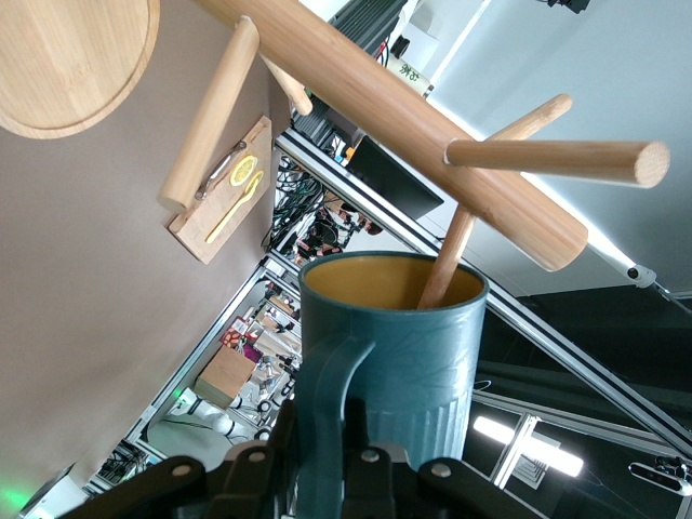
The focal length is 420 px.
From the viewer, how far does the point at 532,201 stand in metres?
0.161

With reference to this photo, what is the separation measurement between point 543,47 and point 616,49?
0.382 metres

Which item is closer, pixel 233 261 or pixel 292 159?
pixel 292 159

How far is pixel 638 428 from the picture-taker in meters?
1.066

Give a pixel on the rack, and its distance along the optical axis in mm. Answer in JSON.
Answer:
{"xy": [400, 119], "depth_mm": 158}

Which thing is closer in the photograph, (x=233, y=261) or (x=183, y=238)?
(x=183, y=238)

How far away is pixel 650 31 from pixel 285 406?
2.698 metres

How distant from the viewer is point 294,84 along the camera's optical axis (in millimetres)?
221

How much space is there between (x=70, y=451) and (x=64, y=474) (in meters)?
0.139

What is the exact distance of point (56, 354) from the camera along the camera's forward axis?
0.565m

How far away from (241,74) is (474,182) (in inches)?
3.71

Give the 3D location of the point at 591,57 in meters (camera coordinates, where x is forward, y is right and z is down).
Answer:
(2.307, 1.348, -1.146)

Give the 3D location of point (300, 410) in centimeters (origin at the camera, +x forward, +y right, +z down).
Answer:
(13.4, -1.6, 4.7)

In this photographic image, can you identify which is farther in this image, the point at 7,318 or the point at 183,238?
the point at 183,238

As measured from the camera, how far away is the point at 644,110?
237.5 cm

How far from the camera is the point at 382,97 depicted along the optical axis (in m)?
0.157

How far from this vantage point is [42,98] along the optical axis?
0.865ft

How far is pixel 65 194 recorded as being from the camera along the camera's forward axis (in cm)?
35.8
